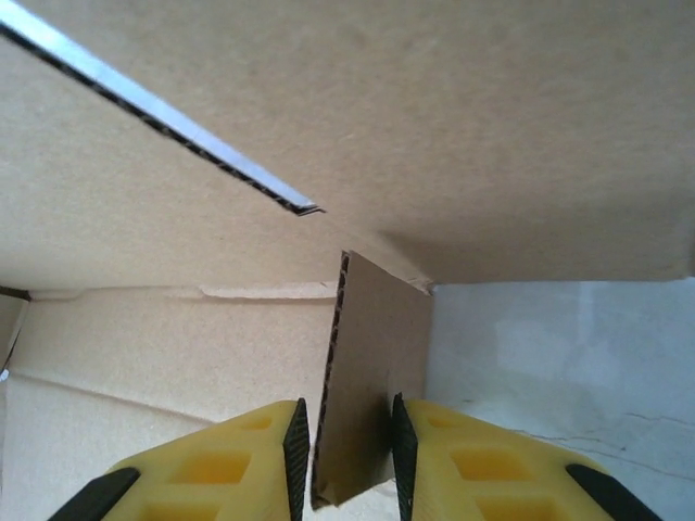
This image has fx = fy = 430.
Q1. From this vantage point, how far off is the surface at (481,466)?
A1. about 70 mm

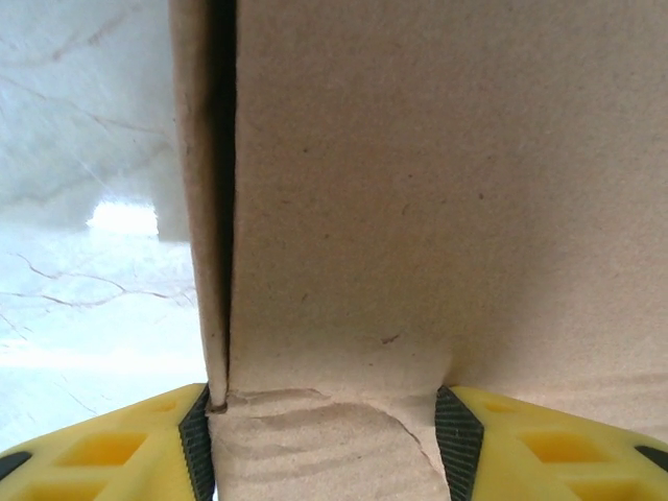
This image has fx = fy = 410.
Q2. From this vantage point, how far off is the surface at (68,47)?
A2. about 86 mm

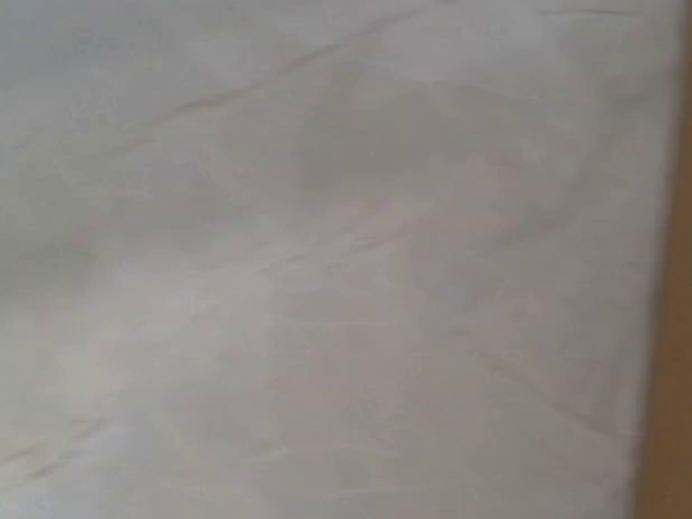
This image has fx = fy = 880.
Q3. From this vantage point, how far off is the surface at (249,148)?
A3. about 162 mm

